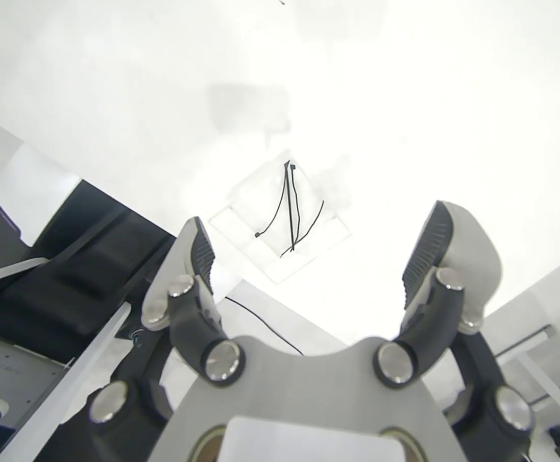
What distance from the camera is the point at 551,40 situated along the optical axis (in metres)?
0.143

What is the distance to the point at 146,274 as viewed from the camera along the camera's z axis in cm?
65.6

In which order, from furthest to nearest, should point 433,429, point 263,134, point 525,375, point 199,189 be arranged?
point 525,375
point 199,189
point 263,134
point 433,429

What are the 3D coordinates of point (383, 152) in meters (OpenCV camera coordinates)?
(0.101, -0.077, 0.201)

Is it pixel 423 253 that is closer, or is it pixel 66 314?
pixel 423 253

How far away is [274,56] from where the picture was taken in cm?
17.2

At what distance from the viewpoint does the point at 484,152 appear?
0.631ft

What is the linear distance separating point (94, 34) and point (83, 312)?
576 mm

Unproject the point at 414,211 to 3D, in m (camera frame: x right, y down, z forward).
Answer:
(0.147, -0.021, 0.229)

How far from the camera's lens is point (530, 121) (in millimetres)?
175

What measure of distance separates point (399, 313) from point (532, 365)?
1678mm

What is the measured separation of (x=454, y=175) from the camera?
8.11 inches

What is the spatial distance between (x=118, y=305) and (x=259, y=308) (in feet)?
2.359

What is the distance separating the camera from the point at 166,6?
0.537 feet

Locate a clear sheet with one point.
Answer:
[242,211]

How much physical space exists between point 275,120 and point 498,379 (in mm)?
206

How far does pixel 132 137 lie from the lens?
0.213m

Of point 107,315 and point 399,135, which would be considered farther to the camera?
point 107,315
